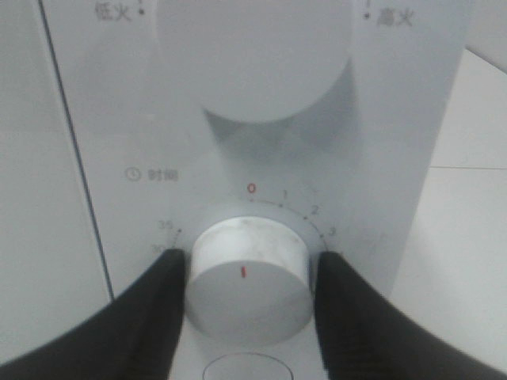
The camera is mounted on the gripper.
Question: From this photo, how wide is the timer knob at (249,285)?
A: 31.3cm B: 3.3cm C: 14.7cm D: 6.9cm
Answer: B

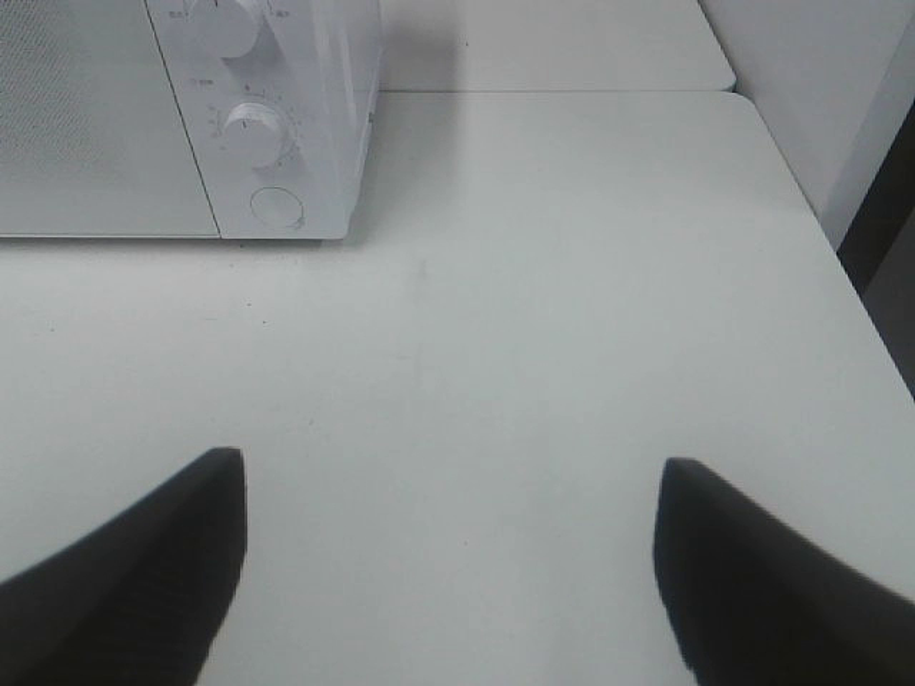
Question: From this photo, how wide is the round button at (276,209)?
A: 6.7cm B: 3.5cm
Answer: B

